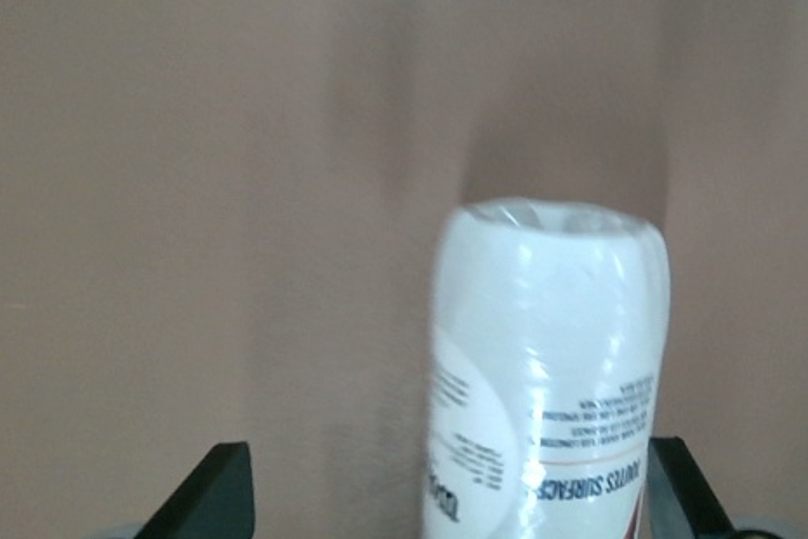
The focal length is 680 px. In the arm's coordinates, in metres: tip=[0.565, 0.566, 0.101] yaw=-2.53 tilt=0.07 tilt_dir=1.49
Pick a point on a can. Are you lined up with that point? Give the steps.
Can: pixel (551, 362)
Going straight down, the gripper lands at: (462, 385)
Error right in the image ≈ 0.027 m
Error up in the image ≈ 0.009 m
Image right, in the arm's axes = (cos(yaw), sin(yaw)) = (cos(-2.53), sin(-2.53)) = (-0.819, -0.574)
Image up, in the arm's axes = (-sin(yaw), cos(yaw)) = (0.574, -0.819)
Move = error right × image right + error up × image up = 0.027 × (-0.819, -0.574) + 0.009 × (0.574, -0.819) = (-0.017, -0.023) m
Target = tip + move = (0.565, 0.566) + (-0.017, -0.023) = (0.548, 0.543) m
Distance to move = √((-0.017)² + (-0.023)²) = 0.029 m
Lined up (within 0.02 m)? 0.029 ≥ 0.02, so no
